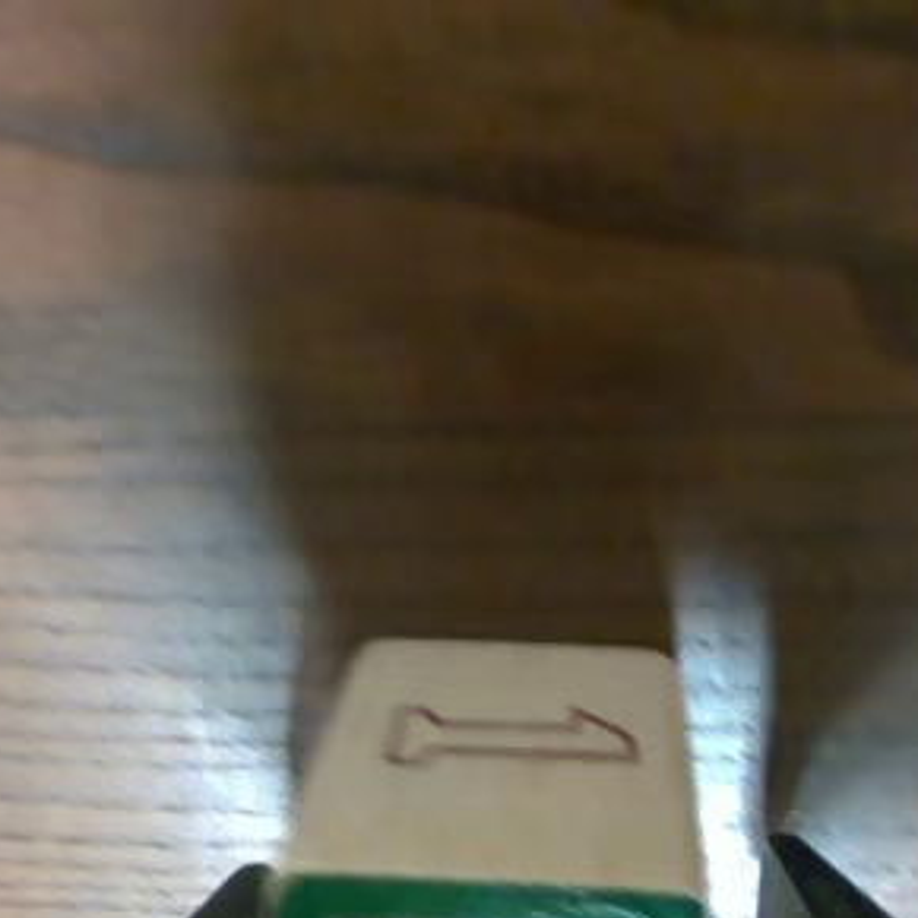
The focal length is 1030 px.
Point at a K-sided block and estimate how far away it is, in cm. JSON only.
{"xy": [495, 865], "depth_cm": 7.2}
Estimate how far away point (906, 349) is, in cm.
8.0
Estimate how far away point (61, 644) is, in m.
0.10
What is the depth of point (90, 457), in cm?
8.9
